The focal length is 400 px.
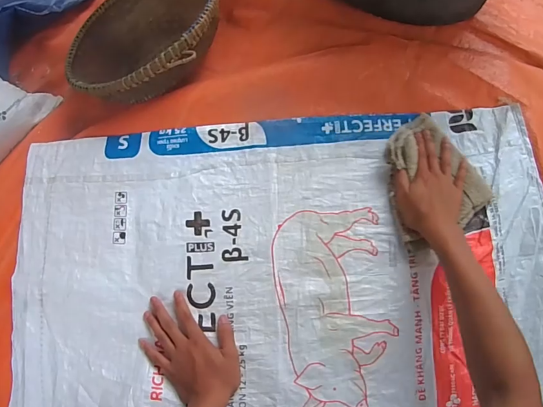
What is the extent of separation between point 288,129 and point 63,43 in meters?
0.597

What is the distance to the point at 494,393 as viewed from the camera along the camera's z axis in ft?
1.045

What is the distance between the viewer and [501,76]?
0.584m

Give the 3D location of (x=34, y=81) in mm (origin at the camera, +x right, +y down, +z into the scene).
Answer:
(-540, -281, 760)

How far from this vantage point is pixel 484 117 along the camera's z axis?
0.574 metres

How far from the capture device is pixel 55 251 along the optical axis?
0.568 m

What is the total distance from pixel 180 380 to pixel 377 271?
0.304 meters

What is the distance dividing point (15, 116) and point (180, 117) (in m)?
0.355

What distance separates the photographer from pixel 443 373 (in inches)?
18.57

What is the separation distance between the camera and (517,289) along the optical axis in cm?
49.6

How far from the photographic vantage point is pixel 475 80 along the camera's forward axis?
1.924 ft

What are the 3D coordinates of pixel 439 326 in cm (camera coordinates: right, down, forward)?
(23.3, 16.9, 49.5)

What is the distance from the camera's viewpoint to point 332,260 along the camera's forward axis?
540 mm

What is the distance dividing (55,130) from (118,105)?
142 millimetres

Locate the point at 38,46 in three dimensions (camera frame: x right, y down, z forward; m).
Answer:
(-0.544, -0.372, 0.764)

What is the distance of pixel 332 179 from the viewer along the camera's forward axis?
579mm
